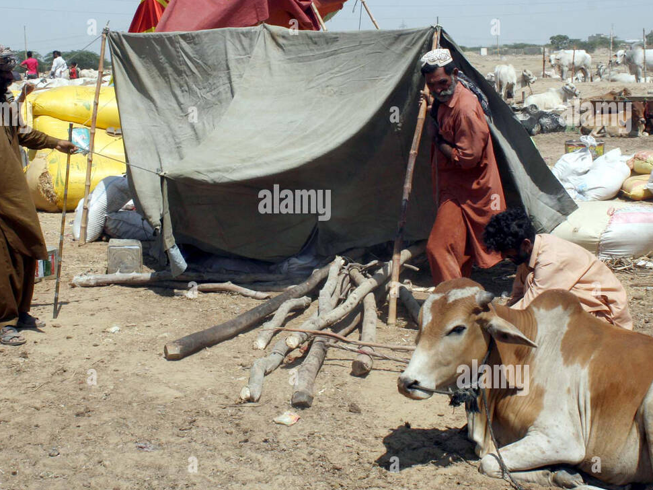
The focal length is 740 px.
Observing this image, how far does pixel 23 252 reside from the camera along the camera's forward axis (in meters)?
5.30

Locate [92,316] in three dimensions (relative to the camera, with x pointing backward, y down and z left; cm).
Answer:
(-594, 58, 191)

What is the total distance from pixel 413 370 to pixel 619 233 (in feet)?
14.5

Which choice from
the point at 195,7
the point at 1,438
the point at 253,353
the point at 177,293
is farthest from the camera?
the point at 195,7

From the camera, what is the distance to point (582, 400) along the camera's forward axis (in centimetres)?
330

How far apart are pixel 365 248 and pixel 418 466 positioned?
11.0 feet

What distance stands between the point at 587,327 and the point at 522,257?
76cm

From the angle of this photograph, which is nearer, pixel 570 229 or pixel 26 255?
pixel 26 255

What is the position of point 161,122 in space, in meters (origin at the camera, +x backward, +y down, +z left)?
(-7.06, -1.18, 1.59)

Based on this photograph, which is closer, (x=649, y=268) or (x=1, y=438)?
(x=1, y=438)

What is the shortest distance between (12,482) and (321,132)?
3884mm

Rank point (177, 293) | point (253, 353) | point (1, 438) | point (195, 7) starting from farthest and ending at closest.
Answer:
point (195, 7) > point (177, 293) > point (253, 353) > point (1, 438)

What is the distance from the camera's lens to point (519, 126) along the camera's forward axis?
6246 millimetres

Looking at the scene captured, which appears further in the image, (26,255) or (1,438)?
(26,255)

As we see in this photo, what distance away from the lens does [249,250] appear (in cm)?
689

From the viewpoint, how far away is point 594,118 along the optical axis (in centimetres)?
1651

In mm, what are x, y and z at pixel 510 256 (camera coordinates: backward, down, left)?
(-4108, 64, -1008)

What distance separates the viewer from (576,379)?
10.9 ft

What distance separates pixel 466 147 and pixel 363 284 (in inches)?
52.9

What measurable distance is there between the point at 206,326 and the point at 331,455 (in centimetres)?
226

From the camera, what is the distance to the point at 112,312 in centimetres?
603

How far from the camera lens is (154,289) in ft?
21.9

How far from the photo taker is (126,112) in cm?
708
